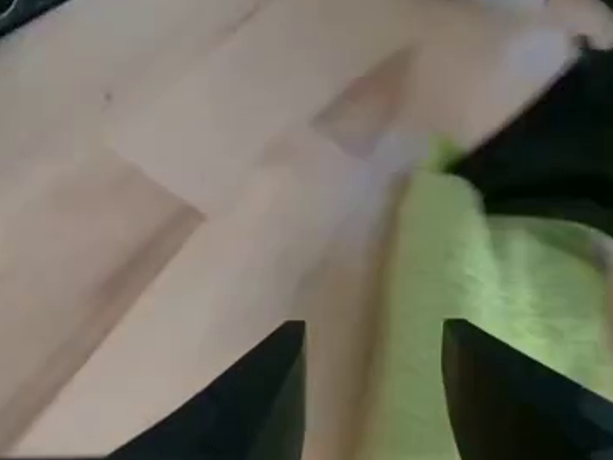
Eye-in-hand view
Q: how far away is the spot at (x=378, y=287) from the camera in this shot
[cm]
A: 21.1 centimetres
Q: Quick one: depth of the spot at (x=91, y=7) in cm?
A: 22.4 centimetres
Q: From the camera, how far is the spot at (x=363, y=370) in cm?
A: 19.0 centimetres
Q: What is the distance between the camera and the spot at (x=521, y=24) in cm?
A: 37.9 centimetres
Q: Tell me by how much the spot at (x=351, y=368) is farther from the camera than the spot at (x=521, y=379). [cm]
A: 11.3 centimetres
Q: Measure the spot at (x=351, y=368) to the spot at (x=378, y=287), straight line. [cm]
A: 3.7 centimetres
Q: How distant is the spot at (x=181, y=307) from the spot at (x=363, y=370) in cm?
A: 6.6 centimetres
